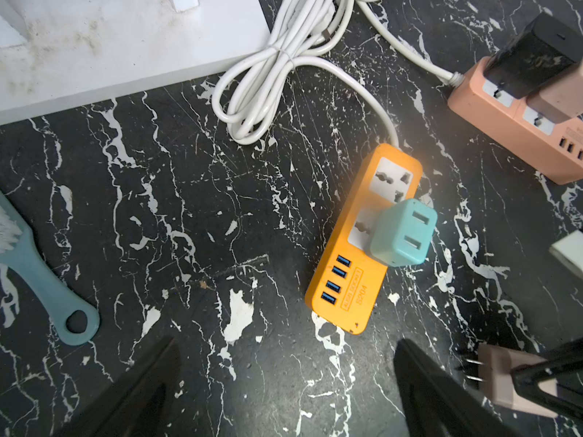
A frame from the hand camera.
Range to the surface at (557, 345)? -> About 24.5cm.
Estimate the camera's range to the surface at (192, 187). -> About 22.9cm.
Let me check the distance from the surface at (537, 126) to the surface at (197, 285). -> About 36.7cm.
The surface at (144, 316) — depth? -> About 20.7cm.
